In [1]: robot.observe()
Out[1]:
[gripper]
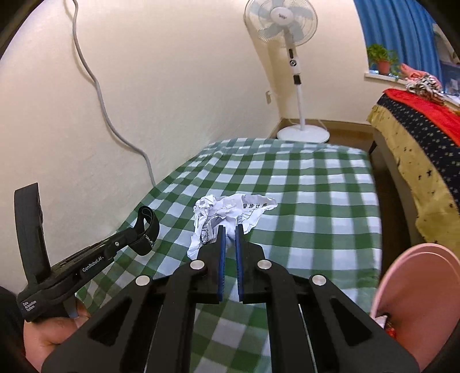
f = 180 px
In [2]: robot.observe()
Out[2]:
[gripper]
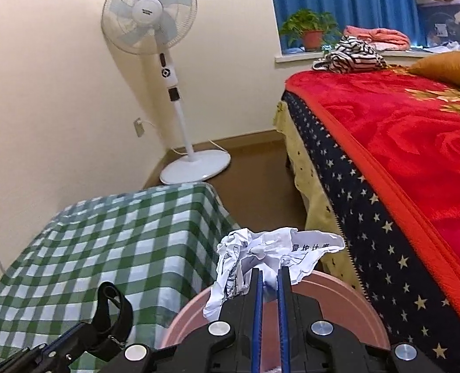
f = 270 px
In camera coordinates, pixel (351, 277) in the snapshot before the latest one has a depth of 6 inches.
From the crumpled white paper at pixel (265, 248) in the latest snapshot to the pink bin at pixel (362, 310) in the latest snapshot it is 8 inches.
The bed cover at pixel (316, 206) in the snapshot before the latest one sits 10 inches from the camera.
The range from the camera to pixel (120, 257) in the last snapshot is 16 inches.
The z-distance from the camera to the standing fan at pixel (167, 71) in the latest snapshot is 48 inches.
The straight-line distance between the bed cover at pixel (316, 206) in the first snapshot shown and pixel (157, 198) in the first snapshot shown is 13 inches.
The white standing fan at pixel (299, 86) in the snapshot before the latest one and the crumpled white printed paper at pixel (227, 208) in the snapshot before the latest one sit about 46 inches from each other.
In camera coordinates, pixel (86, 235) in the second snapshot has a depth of 21 inches.
